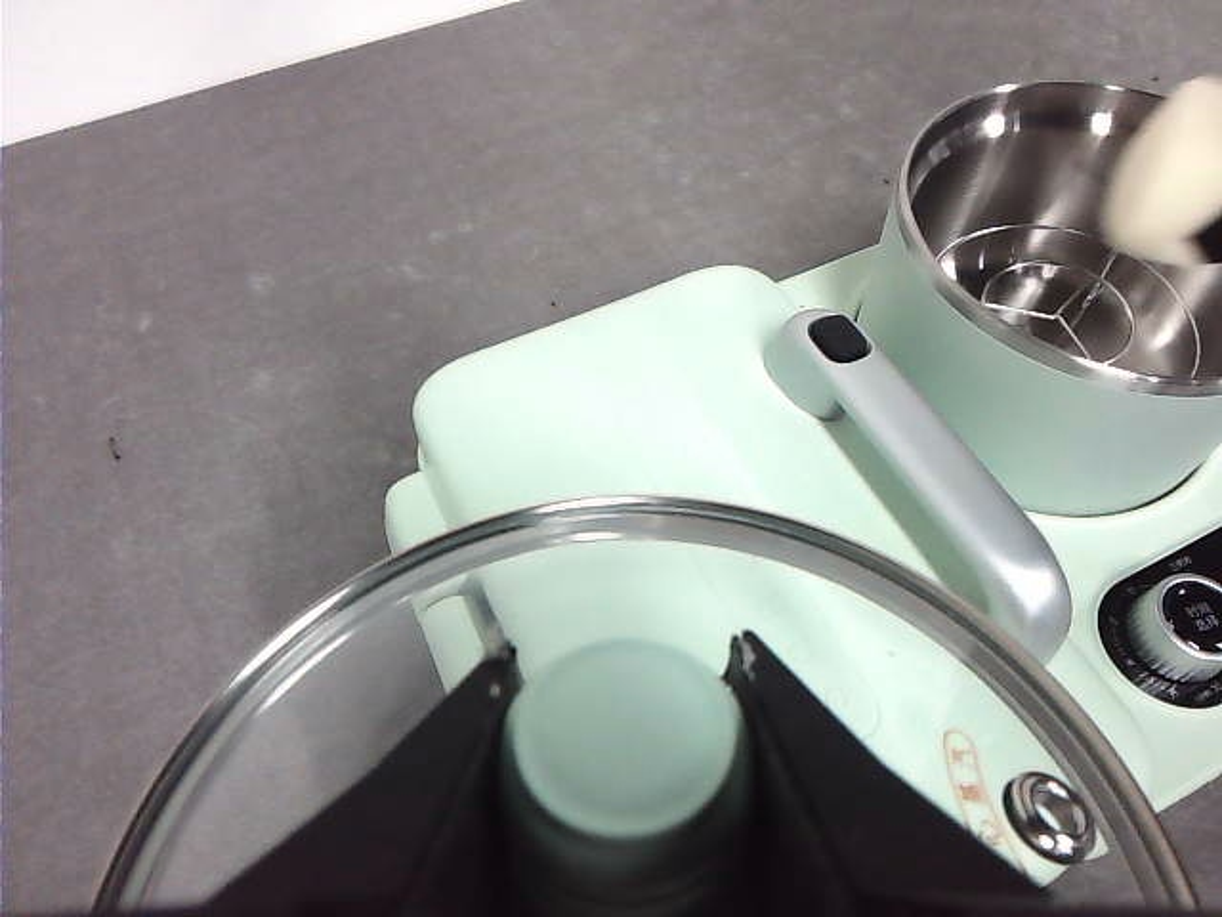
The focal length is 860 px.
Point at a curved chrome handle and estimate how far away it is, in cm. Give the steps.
Location: (825, 363)
Edges: (787, 322), (1068, 626)
Size in pixels = sqrt((1068 - 787)**2 + (626 - 322)**2) = 414 px
Physical size ~ 13.5 cm
Distance = focal length * physical size / size in pixels = 860 * 13.5 / 414 = 28.0 cm
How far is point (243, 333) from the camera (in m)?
0.471
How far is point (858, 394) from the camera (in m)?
0.290
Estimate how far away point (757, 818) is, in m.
0.094
